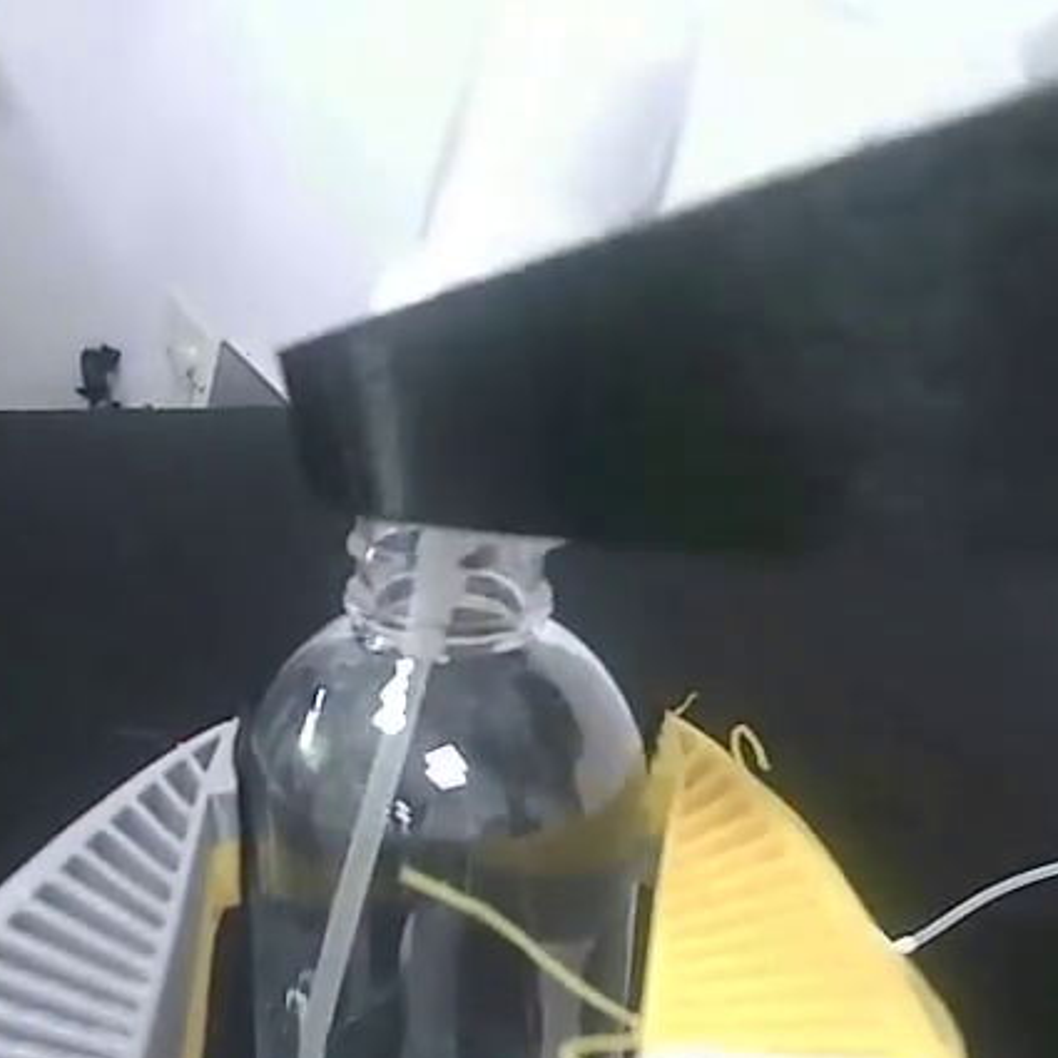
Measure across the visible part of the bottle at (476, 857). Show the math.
Physical span ≈ 4.2 cm
Edges: (247, 857), (643, 857)
Span in pixels = 643 − 247 = 396 px
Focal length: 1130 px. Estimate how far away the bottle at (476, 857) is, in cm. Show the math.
Distance from the camera = focal length × physical span ÷ span in pixels = 1130 × 4.2 ÷ 396 = 12.0 cm
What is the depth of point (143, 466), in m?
0.512
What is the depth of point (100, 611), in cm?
40.4
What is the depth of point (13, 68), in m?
1.440
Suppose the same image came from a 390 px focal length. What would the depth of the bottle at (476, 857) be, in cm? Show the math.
Distance from the camera = focal length × physical span ÷ span in pixels = 390 × 4.2 ÷ 396 = 4.1 cm
